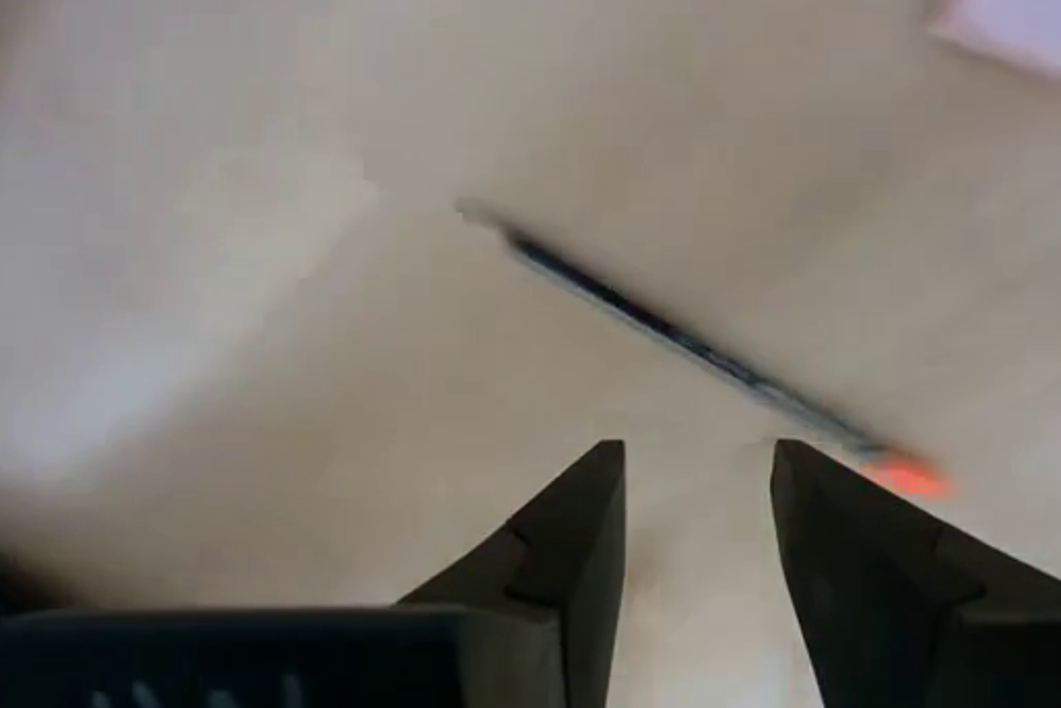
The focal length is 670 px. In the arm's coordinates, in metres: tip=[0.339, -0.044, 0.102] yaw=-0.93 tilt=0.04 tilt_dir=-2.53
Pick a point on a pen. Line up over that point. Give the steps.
Pen: pixel (690, 354)
Where the gripper would land: (666, 285)
Error right in the picture ~ 0.008 m
Error up in the picture ~ -0.022 m
Picture right, in the arm's axes = (cos(yaw), sin(yaw)) = (cos(-0.93), sin(-0.93)) = (0.598, -0.802)
Picture up, in the arm's axes = (-sin(yaw), cos(yaw)) = (0.802, 0.598)
Move = error right * picture right + error up * picture up = 0.008 * (0.598, -0.802) + (-0.022) * (0.802, 0.598) = (-0.013, -0.020) m
New position = tip + move = (0.339, -0.044) + (-0.013, -0.020) = (0.326, -0.064) m
Distance to move = sqrt((-0.013)**2 + (-0.020)**2) = 0.024 m
Lined up before moving (within 0.02 m)? 0.024 >= 0.02, so no
